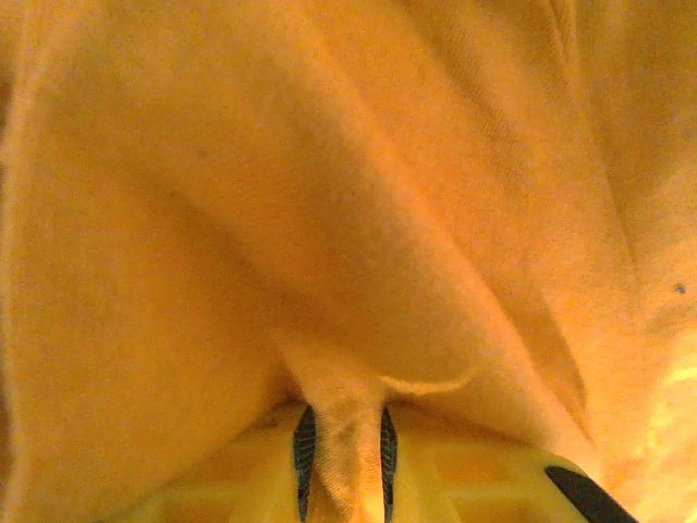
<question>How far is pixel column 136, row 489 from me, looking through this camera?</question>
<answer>5.9 cm</answer>
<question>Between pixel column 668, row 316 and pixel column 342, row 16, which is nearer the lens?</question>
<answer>Pixel column 342, row 16</answer>
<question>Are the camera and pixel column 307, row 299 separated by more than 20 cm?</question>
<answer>No</answer>
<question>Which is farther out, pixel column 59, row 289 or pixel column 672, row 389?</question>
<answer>Pixel column 672, row 389</answer>
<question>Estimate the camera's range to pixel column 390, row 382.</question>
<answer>8.8 cm</answer>
